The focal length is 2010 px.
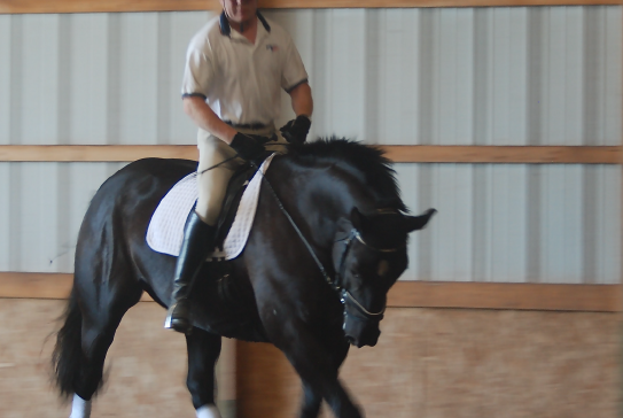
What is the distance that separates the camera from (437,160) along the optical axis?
11070 millimetres

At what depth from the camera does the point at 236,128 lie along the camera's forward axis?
28.6 ft

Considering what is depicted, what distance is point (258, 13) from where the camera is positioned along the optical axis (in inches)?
346

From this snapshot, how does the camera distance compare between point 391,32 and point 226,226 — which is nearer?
point 226,226

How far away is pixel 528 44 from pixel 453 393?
1954 mm

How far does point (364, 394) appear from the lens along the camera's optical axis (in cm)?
1108

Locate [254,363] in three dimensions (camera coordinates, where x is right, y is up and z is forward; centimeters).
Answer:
(-32, -87, 1129)

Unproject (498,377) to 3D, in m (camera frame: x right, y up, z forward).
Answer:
(1.02, -0.91, 10.89)

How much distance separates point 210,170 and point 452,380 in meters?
2.91

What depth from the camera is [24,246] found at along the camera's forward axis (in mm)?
11764

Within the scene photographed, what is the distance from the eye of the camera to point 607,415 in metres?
10.8

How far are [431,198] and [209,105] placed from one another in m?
2.61

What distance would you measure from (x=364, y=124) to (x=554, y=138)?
3.52 ft

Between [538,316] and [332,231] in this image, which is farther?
[538,316]

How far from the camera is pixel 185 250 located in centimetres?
851

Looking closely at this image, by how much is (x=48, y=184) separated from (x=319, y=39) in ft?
6.01

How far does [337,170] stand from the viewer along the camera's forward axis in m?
8.01

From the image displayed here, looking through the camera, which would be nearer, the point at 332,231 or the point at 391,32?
the point at 332,231

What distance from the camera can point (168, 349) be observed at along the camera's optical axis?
447 inches

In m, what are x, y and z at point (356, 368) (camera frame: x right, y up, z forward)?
(0.25, -0.88, 11.11)

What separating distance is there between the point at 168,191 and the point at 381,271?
207cm
